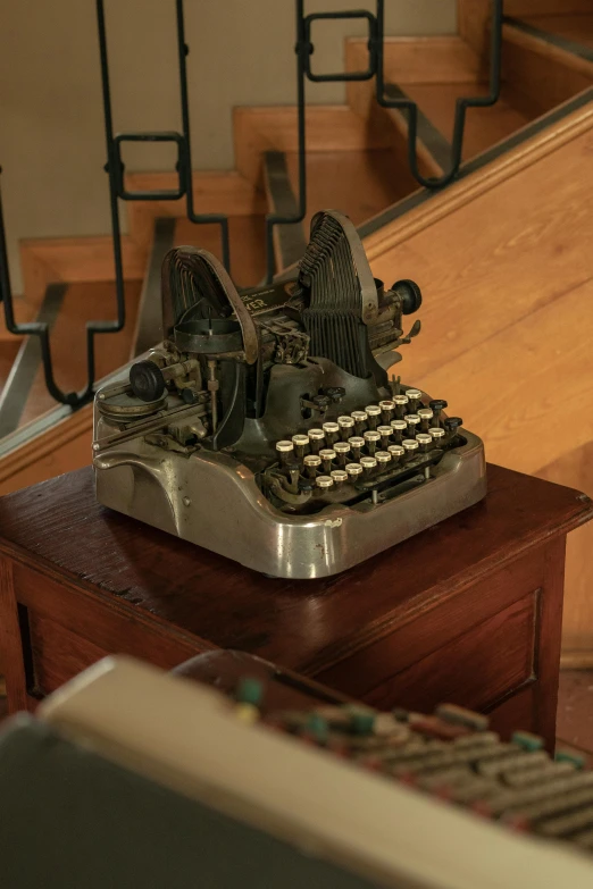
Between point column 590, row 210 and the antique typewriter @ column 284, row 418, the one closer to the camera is the antique typewriter @ column 284, row 418.
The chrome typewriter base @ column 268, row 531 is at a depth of 191 cm.
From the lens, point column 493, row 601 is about 207 cm away.
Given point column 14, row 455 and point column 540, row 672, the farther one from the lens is point column 14, row 455.
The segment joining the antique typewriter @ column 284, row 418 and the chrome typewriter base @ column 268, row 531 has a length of 20 cm.
